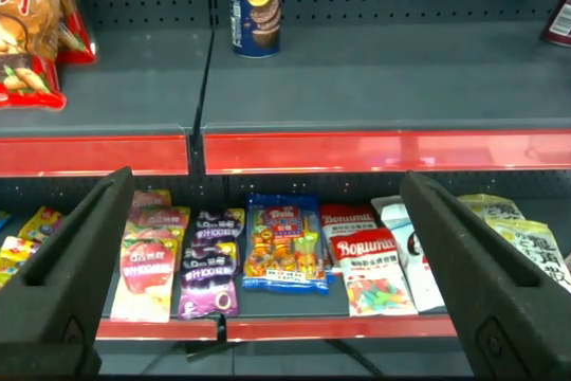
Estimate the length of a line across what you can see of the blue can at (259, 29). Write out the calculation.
Physical span ≈ 6.2 cm
Edge pixels: (232, 29), (279, 29)
Span in the image = 279 − 232 = 47 px
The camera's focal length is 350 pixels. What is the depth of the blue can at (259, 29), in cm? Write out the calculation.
Distance from the camera = focal length × physical span / span in the image = 350 × 6.2 / 47 = 46.2 cm
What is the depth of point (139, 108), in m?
0.376
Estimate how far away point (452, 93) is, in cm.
38.3
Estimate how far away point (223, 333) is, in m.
0.633
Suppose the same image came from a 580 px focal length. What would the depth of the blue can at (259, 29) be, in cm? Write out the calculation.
Distance from the camera = focal length × physical span / span in the image = 580 × 6.2 / 47 = 76.5 cm
